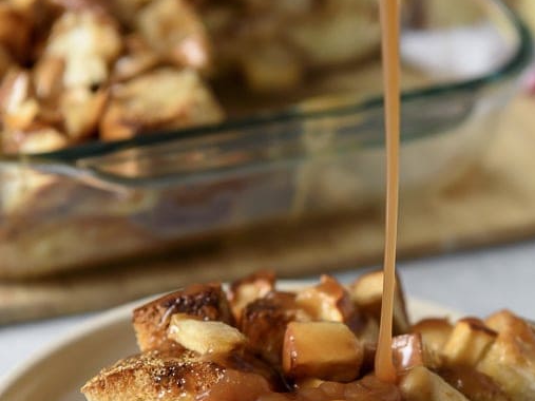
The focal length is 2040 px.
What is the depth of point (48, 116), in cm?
57.9
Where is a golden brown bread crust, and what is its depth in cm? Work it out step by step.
Location: (177, 305)
Edges: (134, 330), (224, 294)
Size in the image = √((224 − 134)² + (330 − 294)²) = 97 px
Actual size ≈ 2.2 cm
Distance from the camera = focal length × actual size / size in the image = 2040 × 2.2 / 97 = 46.3 cm
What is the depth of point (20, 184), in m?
0.563
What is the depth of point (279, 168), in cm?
60.0
